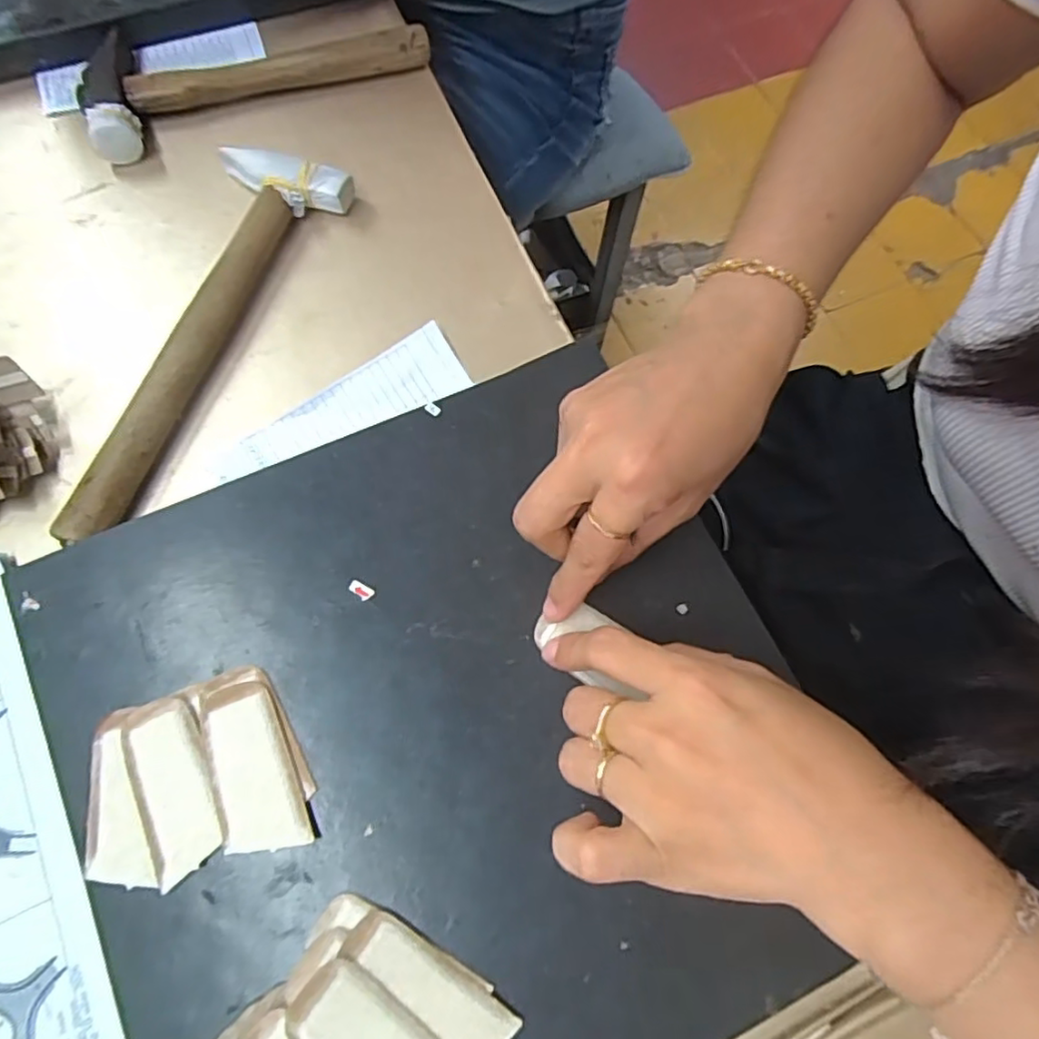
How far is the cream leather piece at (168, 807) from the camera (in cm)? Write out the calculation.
Opposite edges: (153, 701), (194, 871)
Actual size across the view ≈ 7.2 cm
Size in the image = √((194 − 153)² + (871 − 701)²) = 175 px
Focal length ≈ 630 px
Depth = focal length × actual size / size in the image = 630 × 7.2 / 175 = 25.9 cm
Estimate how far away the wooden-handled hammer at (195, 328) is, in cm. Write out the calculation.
Opposite edges: (257, 147), (79, 540)
Actual size across the view ≈ 23.8 cm
Size in the image = √((257 − 79)² + (540 − 147)²) = 431 px
Depth = focal length × actual size / size in the image = 630 × 23.8 / 431 = 34.8 cm
